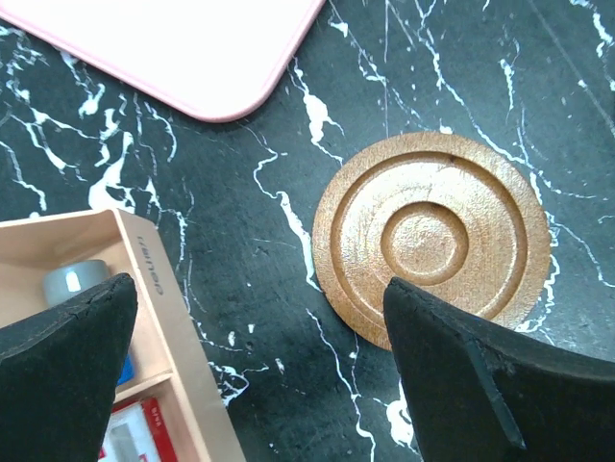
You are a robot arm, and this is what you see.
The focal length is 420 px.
Please tell me the depth of the ringed brown wooden coaster at (430, 216) as seen from the camera.
A. 204 millimetres
B. 119 millimetres
A
To grab the ringed brown wooden coaster at (430, 216), do I steer left or right?
A. left
B. right
B
